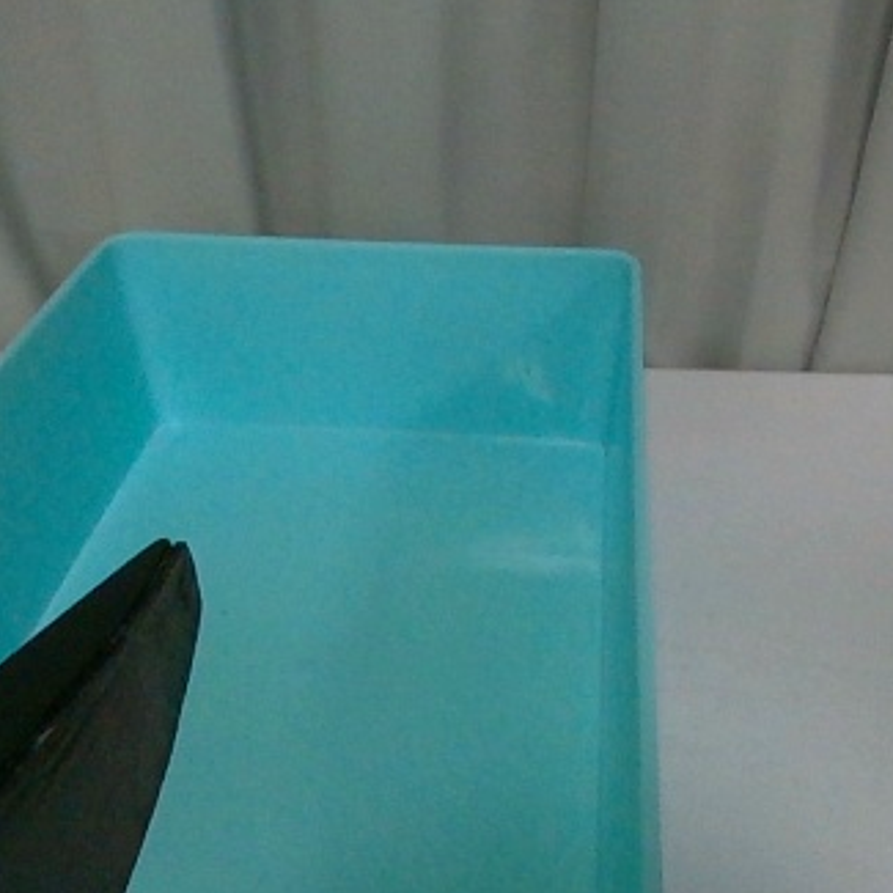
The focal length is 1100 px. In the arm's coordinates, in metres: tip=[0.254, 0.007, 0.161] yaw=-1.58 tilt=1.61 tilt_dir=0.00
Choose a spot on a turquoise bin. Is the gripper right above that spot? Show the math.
Turquoise bin: at (333, 605)
Going straight down, the gripper lands: below the image
Offset right in the image ~ -0.078 m
Offset up in the image ~ 0.253 m
Image right, in the arm's axes = (cos(yaw), sin(yaw)) = (cos(-1.58), sin(-1.58)) = (-0.009, -1.000)
Image up, in the arm's axes = (-sin(yaw), cos(yaw)) = (1.000, -0.009)
Move = offset right * image right + offset up * image up = -0.078 * (-0.009, -1.000) + 0.253 * (1.000, -0.009) = (0.254, 0.076) m
Target = tip + move = (0.254, 0.007) + (0.254, 0.076) = (0.508, 0.083) m
Distance to move = sqrt(0.254**2 + 0.076**2) = 0.265 m
Lined up (within 0.02 m)? 0.265 >= 0.02, so no
